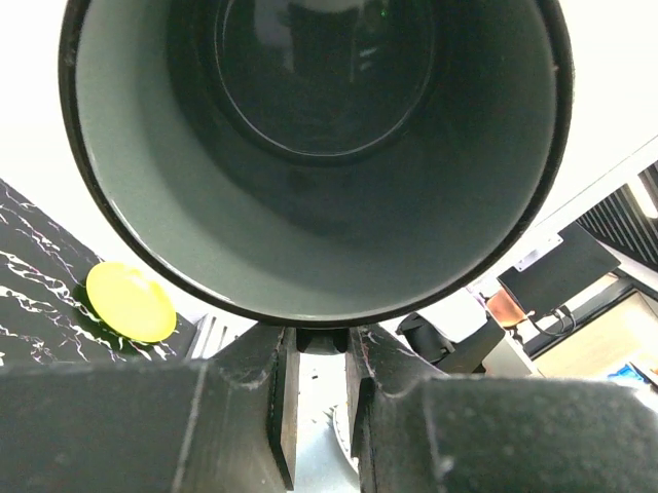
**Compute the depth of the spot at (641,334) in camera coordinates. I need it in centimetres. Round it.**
It's 364 cm away.

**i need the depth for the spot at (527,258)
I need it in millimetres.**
Maybe 892 mm.

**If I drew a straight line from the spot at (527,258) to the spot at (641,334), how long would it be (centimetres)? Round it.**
About 373 cm.

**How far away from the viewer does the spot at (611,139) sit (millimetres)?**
706 mm from the camera.

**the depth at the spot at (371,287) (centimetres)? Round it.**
Around 12 cm.

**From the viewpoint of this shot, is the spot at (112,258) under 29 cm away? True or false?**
False

